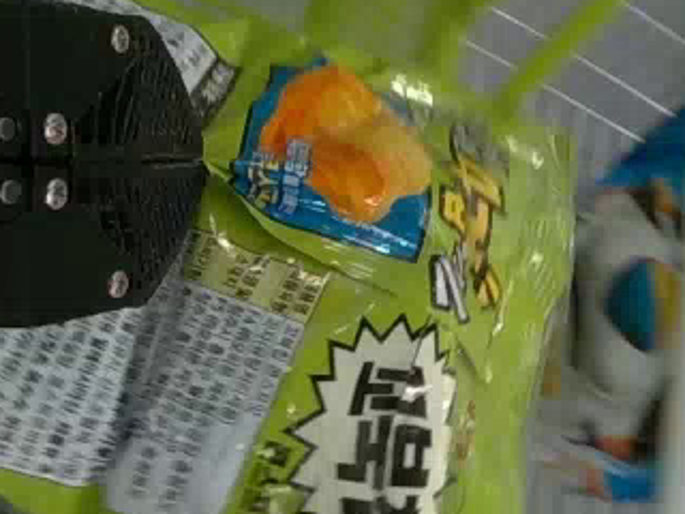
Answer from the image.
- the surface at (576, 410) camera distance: 48 centimeters.
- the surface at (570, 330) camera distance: 50 centimeters.
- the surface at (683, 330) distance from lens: 27 centimeters.
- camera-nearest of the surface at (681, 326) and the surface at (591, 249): The surface at (681, 326).
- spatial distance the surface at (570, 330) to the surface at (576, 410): 5 centimeters.
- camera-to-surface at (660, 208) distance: 48 centimeters.
